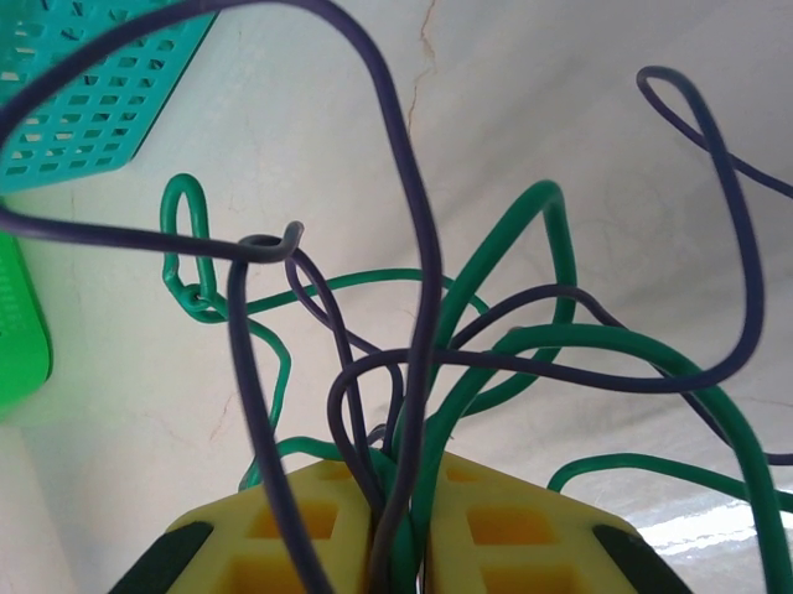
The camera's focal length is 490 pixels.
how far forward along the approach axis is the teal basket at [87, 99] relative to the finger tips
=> About 0.14 metres.
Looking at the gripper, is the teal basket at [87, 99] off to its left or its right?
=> Left.
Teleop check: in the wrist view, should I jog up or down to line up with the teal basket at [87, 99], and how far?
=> Up 0.06 metres.
